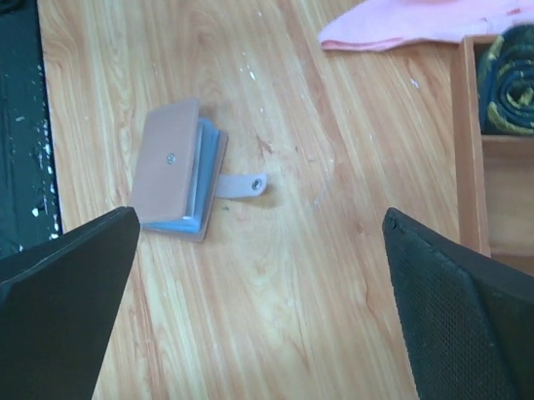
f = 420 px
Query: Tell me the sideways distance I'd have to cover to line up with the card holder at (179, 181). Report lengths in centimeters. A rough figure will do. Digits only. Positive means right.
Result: -7
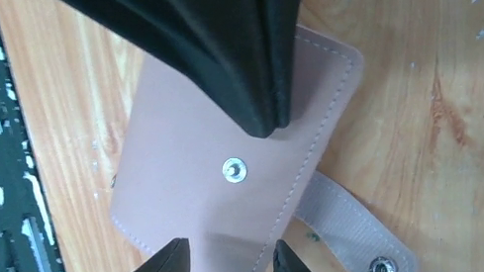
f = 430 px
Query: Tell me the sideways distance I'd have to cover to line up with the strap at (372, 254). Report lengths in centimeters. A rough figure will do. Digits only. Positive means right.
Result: 5
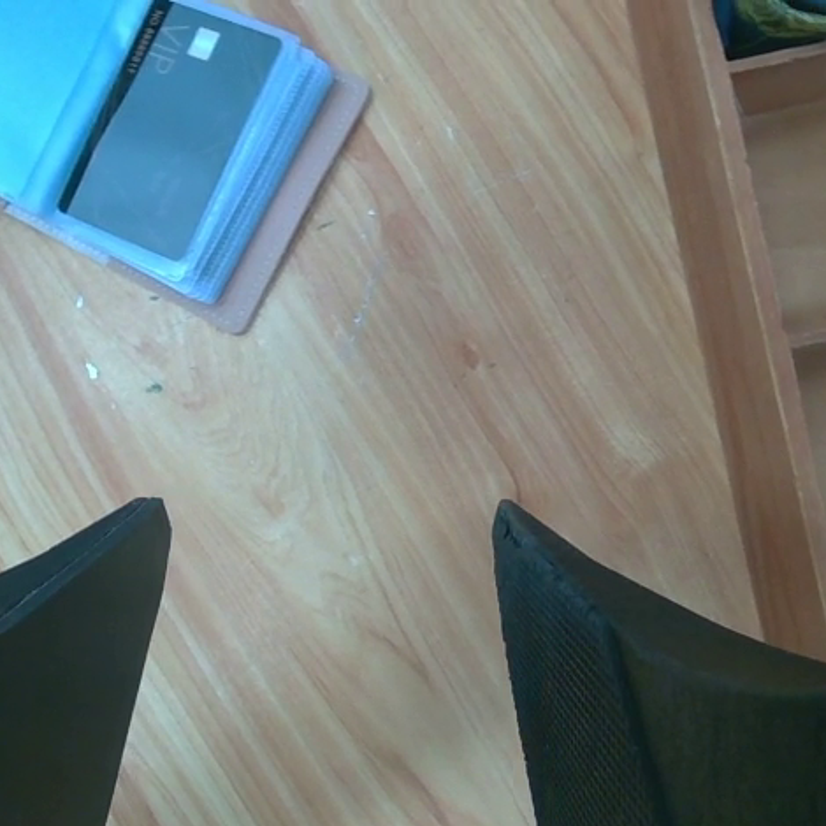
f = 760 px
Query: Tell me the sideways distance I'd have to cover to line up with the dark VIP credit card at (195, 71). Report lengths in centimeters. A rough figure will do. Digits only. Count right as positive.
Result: -5
